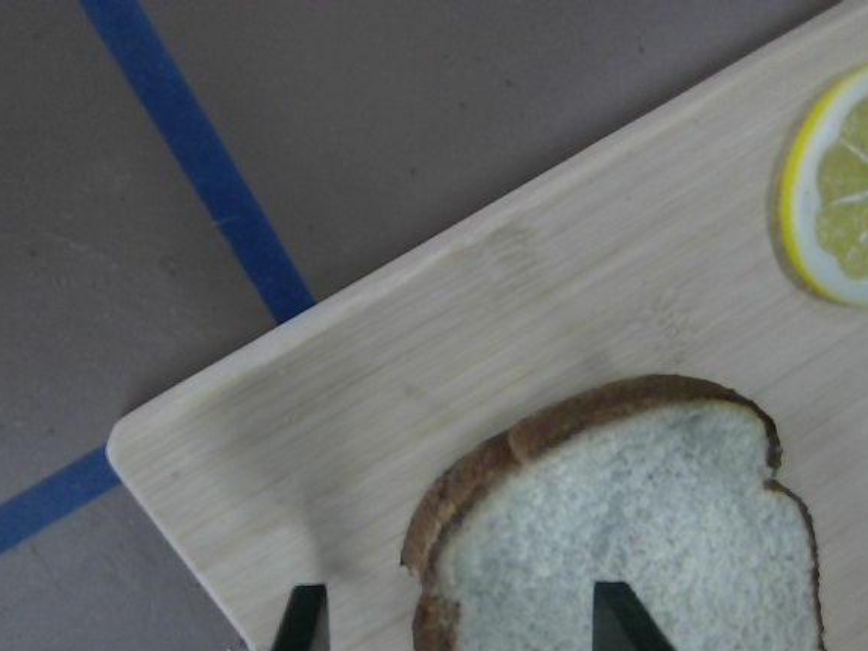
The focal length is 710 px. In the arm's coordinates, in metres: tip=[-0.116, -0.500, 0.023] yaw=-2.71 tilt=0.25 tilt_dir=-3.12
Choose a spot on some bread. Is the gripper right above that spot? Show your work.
Bread: at (638, 481)
Where the gripper would land: (458, 618)
Offset right in the image ~ 0.043 m
Offset up in the image ~ 0.029 m
Image right, in the arm's axes = (cos(yaw), sin(yaw)) = (cos(-2.71), sin(-2.71)) = (-0.908, -0.418)
Image up, in the arm's axes = (-sin(yaw), cos(yaw)) = (0.418, -0.908)
Move = offset right * image right + offset up * image up = 0.043 * (-0.908, -0.418) + 0.029 * (0.418, -0.908) = (-0.027, -0.044) m
Goal = tip + move = (-0.116, -0.500) + (-0.027, -0.044) = (-0.143, -0.544) m
Length of the move = sqrt((-0.027)**2 + (-0.044)**2) = 0.052 m
Lined up (within 0.02 m)? 0.052 >= 0.02, so no
